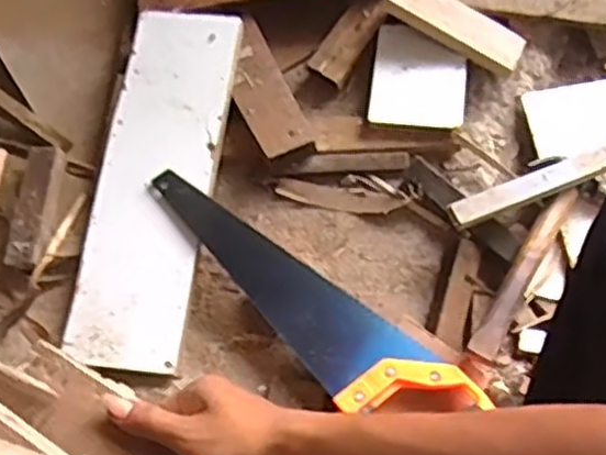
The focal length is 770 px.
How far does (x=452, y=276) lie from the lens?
79.6cm

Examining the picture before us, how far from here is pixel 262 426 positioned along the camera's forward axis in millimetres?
494

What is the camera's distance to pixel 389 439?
1.462 ft

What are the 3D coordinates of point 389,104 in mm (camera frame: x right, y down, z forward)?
(96, -134, 856)

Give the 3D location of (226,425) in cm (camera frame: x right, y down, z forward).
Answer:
(-4.9, 12.9, 50.2)

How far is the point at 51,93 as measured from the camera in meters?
0.95

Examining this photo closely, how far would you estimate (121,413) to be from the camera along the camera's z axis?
52.5cm

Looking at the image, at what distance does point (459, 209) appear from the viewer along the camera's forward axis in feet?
2.51

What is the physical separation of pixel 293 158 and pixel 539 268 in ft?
0.97

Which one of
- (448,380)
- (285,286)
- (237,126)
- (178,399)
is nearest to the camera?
(178,399)

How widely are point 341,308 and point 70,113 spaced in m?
0.41

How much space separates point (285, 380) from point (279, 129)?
0.28 metres

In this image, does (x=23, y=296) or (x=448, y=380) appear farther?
(x=23, y=296)

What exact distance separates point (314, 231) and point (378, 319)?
5.26 inches

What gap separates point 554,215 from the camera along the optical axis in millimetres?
789

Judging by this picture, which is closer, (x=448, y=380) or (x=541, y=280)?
(x=448, y=380)

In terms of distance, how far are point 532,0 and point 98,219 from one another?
549 millimetres

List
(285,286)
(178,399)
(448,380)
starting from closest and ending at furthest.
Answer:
(178,399), (448,380), (285,286)

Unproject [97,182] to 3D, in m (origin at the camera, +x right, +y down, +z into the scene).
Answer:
(-0.221, -0.047, 0.868)

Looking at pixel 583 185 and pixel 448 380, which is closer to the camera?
pixel 448 380

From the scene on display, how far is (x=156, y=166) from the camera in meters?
0.85

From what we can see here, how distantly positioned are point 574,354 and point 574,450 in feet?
0.40

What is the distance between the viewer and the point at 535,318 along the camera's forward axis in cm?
77.9
